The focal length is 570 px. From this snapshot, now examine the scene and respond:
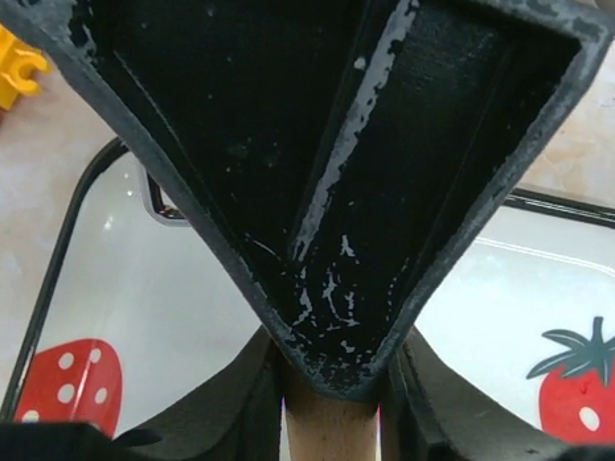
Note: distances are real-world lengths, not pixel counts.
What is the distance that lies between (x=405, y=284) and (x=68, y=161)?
216 millimetres

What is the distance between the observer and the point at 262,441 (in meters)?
0.089

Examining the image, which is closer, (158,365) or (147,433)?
(147,433)

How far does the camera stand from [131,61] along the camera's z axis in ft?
0.257

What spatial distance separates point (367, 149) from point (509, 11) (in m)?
0.026

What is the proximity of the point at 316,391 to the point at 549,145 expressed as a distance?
0.203m

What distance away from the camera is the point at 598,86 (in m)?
0.268

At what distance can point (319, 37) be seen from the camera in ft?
0.250

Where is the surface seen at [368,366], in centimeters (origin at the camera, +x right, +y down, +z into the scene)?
(1.1, 2.5, 10.2)

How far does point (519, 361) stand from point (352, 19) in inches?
7.83

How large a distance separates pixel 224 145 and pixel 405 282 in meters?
0.036

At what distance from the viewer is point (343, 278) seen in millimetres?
93

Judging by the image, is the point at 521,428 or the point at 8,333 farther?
the point at 8,333

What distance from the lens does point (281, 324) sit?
0.321 feet

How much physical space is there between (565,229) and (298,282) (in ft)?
0.640

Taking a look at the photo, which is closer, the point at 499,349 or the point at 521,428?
the point at 521,428

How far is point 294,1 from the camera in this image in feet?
0.242

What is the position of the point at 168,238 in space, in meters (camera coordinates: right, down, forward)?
(-0.060, 0.004, 0.253)

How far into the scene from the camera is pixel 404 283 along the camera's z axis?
0.307 feet

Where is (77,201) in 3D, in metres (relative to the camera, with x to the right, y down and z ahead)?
(-0.100, -0.012, 0.255)

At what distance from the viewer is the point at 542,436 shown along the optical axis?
0.077 m
